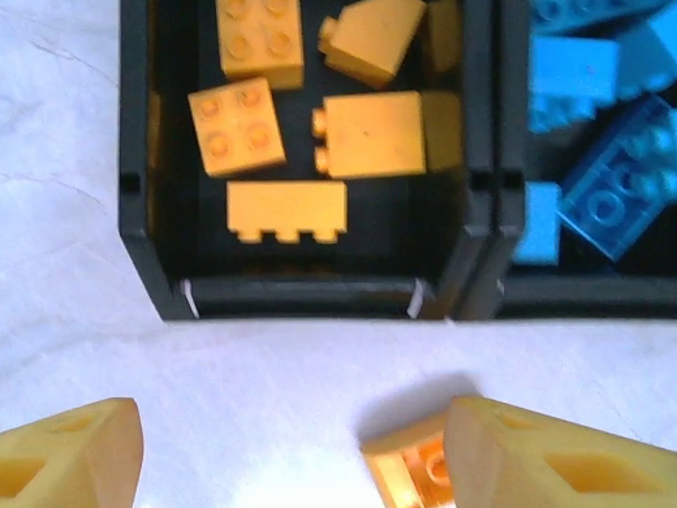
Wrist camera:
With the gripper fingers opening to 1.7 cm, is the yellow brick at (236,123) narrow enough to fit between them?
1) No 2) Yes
1)
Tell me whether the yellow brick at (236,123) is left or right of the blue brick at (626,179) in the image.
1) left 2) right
1)
